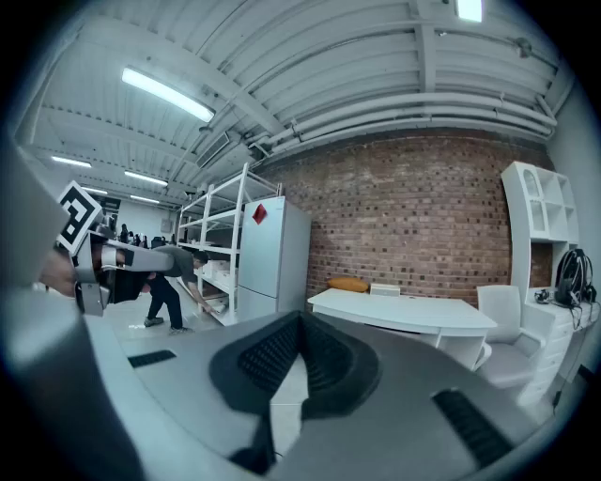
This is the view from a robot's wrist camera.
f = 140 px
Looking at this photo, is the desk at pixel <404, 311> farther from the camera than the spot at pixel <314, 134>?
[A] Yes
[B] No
B
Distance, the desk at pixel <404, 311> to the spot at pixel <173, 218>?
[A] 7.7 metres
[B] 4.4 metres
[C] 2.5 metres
A
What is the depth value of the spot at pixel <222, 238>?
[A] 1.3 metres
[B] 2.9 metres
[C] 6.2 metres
B
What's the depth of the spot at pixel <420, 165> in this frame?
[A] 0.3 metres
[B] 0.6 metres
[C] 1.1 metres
C
